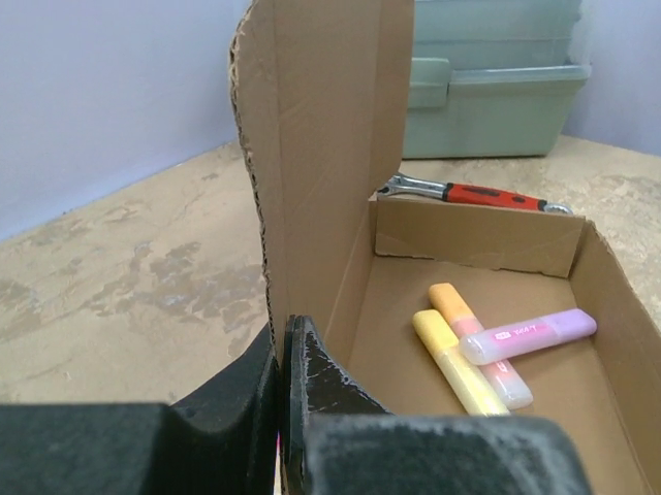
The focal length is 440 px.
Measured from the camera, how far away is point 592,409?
30.2 cm

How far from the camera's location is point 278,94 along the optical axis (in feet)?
0.43

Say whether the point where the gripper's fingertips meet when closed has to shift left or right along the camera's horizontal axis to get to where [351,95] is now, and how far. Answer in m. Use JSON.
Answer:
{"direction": "right", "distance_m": 0.024}

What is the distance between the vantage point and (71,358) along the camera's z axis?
352 millimetres

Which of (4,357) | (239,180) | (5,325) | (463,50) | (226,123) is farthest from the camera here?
(226,123)

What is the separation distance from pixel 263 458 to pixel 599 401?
0.30 metres

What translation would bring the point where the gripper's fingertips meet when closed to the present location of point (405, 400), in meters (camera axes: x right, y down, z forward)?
(0.065, 0.081, 0.160)

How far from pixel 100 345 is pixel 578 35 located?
23.73 inches

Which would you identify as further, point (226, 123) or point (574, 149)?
point (226, 123)

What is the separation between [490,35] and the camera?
0.51 metres

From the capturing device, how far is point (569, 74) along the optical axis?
51.9cm

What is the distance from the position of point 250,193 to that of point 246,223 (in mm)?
68

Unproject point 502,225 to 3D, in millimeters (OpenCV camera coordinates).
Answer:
(151, -19, 395)

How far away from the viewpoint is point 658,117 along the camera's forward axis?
62.0 centimetres

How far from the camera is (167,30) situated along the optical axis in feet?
1.93

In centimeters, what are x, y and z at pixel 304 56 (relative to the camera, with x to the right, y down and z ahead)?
(-0.9, -6.6, 15.3)

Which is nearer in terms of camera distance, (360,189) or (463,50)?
(360,189)

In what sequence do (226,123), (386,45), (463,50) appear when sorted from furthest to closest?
(226,123) → (463,50) → (386,45)

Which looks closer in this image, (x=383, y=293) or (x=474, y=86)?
(x=383, y=293)

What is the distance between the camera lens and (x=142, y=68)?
1.907 feet

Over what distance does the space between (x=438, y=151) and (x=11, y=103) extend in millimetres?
516

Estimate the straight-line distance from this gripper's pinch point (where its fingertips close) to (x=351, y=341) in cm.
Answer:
19.9

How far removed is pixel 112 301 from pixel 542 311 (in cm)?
38.1

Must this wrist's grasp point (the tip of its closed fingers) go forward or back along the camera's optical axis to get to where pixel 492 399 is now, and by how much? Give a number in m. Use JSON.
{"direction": "forward", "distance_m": 0.140}

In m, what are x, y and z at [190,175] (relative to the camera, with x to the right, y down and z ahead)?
(-0.192, -0.098, 0.601)

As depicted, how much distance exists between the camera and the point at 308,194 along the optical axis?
0.571 feet

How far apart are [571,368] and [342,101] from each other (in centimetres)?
25.9
